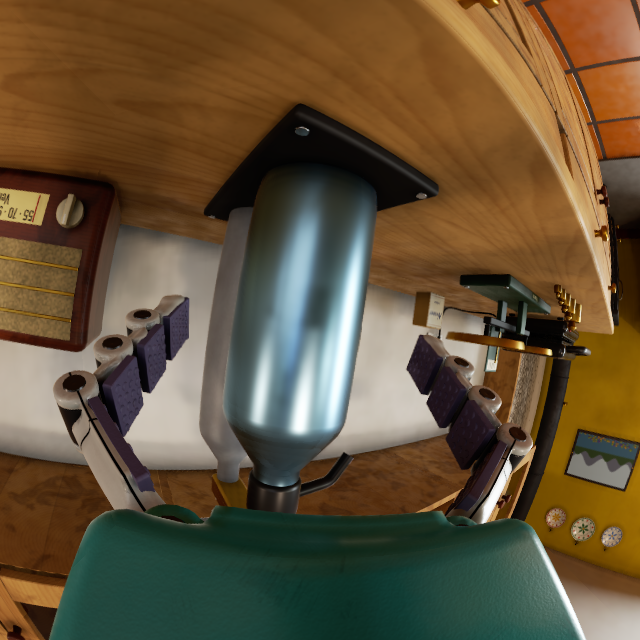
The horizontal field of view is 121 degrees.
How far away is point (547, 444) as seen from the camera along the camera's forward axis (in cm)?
132.0

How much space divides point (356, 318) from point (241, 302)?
0.080m

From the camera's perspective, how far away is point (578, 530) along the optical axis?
4.105ft

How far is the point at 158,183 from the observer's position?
277 millimetres

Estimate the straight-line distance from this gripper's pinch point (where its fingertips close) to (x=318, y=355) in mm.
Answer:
44

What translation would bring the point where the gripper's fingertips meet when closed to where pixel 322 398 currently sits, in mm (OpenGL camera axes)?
(9, -43, -45)

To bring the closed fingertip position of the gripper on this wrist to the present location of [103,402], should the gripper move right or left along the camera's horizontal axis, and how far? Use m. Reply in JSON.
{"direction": "left", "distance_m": 0.062}

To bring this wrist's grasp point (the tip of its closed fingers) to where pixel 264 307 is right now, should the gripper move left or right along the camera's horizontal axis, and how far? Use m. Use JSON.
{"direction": "left", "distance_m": 0.028}

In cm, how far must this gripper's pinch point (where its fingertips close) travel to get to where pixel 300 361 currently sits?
4.2

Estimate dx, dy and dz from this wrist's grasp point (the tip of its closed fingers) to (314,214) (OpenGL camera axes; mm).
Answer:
(4, 76, -39)

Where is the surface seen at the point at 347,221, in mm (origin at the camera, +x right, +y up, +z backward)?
(18, 66, -195)

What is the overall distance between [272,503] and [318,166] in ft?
0.841

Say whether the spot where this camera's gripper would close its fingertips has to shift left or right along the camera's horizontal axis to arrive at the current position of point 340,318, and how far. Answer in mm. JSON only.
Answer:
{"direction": "right", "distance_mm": 21}

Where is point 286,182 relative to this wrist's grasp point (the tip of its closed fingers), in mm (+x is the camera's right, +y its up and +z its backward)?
(-15, 102, -43)

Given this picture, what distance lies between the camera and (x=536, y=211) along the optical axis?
0.672 ft

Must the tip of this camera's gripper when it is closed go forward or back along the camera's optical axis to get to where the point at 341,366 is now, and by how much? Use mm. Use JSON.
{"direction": "forward", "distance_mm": 53}

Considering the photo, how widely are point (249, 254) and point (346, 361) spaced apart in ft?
0.329

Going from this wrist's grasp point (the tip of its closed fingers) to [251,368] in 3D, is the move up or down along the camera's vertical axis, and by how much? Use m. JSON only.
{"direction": "down", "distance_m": 0.024}

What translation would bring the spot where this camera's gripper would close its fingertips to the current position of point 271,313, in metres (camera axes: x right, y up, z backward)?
(-0.023, 0.012, -0.040)

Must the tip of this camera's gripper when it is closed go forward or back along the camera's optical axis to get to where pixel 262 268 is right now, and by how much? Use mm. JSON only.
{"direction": "forward", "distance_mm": 45}
